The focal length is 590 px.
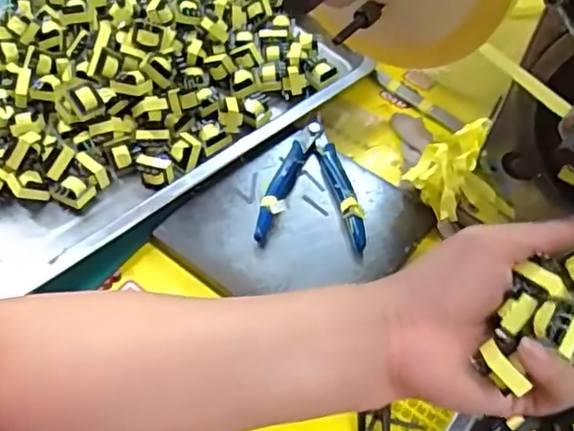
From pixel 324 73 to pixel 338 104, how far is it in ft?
0.10

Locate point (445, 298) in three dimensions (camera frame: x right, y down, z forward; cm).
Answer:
(7.5, 3.9, 27.9)

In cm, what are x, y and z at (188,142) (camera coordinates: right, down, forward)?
(-7.4, -5.4, 44.5)

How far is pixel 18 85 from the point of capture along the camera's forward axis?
0.48 meters

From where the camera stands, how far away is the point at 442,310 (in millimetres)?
279

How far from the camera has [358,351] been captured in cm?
27.6

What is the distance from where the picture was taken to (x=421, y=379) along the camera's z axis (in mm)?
274

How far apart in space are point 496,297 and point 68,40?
400mm

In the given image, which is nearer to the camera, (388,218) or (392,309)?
(392,309)

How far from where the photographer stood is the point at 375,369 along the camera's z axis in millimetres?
276

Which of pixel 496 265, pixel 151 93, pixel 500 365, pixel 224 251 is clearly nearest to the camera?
pixel 500 365

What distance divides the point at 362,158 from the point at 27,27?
30.0cm

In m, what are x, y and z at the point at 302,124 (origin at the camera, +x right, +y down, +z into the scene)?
(0.012, -0.072, 0.472)

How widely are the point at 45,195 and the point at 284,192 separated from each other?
17.5 centimetres

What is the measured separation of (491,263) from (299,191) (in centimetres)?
17.8

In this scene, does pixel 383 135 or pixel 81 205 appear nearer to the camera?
pixel 81 205

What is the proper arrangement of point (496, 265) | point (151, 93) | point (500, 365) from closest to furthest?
1. point (500, 365)
2. point (496, 265)
3. point (151, 93)

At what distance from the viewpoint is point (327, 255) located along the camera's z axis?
1.336ft

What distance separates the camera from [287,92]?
49.9 cm

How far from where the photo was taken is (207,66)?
1.668 ft

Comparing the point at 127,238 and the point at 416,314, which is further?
the point at 127,238

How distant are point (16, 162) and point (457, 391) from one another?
34.0 cm

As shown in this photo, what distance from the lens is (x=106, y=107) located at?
1.483ft
